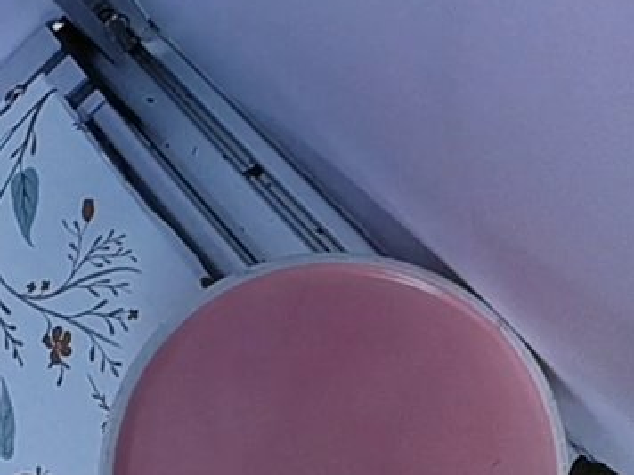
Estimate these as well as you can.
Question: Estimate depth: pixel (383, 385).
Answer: 15.9 cm

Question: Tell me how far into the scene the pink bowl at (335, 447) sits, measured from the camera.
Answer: 15.0 cm

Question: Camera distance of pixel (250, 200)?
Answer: 26.5 cm

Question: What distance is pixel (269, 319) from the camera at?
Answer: 16.3 cm

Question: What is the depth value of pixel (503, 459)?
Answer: 15.0 cm

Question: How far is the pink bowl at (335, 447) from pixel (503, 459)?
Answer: 4.5 cm

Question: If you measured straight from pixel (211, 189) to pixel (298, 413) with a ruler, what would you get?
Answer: 14.1 cm

